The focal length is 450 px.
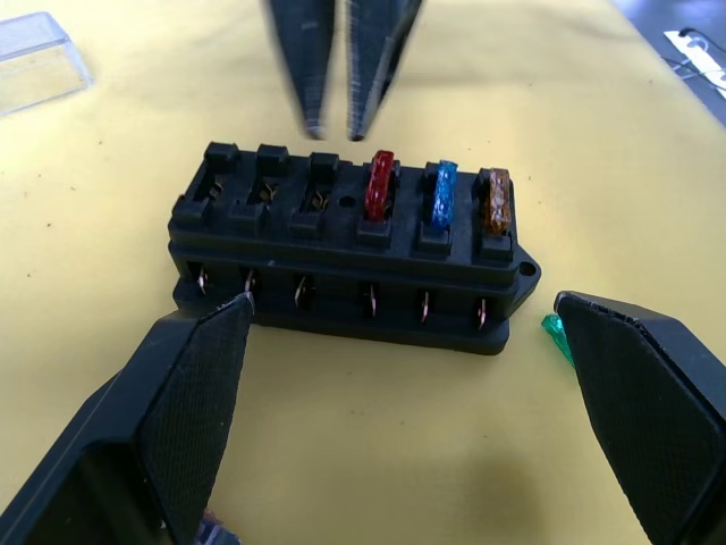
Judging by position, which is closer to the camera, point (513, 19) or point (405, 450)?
point (405, 450)

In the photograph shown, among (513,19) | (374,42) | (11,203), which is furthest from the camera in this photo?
(513,19)

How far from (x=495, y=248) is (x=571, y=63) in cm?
15.4

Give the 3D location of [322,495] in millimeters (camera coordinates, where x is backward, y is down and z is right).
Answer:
(-96, 50, -9)

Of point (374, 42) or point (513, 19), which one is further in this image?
point (513, 19)

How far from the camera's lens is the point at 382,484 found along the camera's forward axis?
0.099 meters

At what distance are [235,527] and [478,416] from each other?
0.060 meters

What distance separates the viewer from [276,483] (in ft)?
0.315

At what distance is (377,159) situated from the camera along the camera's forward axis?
0.122 meters

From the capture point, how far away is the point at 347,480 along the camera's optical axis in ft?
0.325

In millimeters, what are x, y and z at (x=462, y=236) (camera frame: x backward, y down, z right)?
(-115, -8, 25)

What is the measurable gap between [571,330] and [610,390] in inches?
0.73

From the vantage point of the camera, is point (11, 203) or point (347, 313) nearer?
point (347, 313)

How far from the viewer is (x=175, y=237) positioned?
11.5 centimetres

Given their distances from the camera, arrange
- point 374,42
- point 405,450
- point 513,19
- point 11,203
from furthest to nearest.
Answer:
point 513,19 → point 11,203 → point 405,450 → point 374,42

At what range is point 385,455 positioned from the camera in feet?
0.338

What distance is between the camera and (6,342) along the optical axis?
0.404 ft

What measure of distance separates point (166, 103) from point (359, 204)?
12.6 centimetres

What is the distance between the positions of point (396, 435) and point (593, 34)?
0.230 m

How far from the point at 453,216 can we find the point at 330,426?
2.45 inches

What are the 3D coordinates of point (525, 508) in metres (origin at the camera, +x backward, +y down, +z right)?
(-0.094, 0.052, 0.035)

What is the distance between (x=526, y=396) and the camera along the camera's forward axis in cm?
11.2

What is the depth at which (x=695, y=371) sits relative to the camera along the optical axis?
6.3 cm
